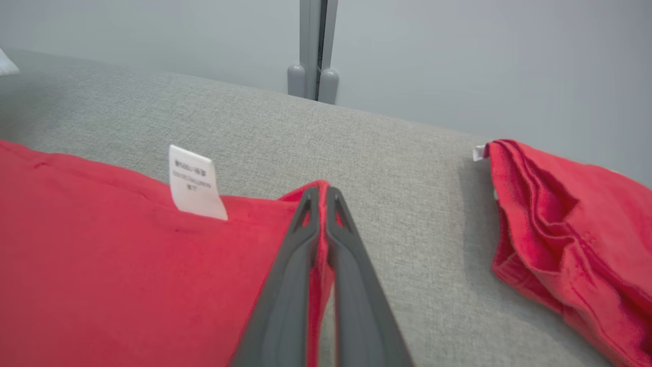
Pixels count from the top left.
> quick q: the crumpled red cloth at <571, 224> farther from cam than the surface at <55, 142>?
No
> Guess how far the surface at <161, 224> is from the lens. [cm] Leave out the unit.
14.2
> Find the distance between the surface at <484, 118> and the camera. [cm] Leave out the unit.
52.1
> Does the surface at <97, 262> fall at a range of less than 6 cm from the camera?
No
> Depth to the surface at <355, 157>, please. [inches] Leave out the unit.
8.3
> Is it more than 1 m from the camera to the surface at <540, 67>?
No
